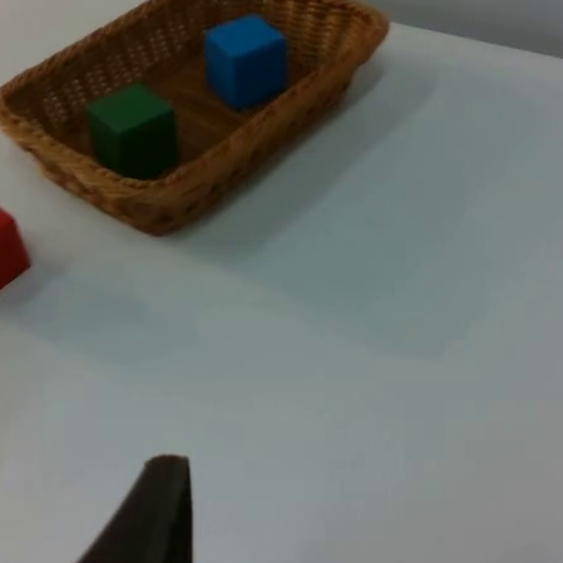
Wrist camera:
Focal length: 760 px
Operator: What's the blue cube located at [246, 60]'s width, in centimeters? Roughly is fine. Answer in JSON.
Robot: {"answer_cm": 7}
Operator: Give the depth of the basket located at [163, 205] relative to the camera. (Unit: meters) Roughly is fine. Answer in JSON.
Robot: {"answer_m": 0.50}
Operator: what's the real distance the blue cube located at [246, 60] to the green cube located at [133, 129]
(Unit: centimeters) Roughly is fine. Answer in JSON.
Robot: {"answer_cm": 12}
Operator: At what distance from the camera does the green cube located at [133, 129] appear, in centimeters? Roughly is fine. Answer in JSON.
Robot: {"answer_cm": 55}
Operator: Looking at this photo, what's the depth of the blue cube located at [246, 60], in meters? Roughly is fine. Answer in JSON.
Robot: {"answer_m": 0.61}
